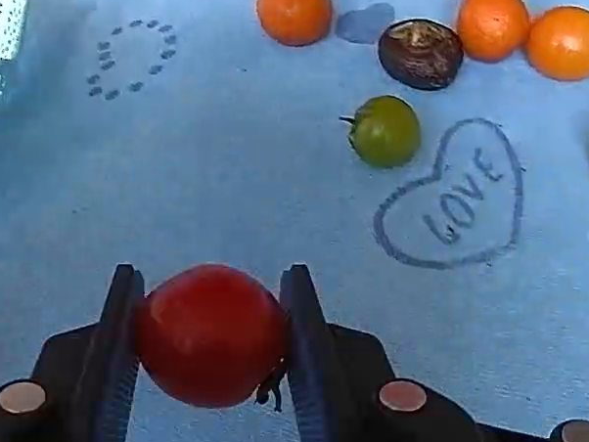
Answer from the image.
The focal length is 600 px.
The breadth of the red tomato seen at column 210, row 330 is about 0.03 metres.
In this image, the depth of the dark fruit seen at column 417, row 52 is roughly 0.26 metres.
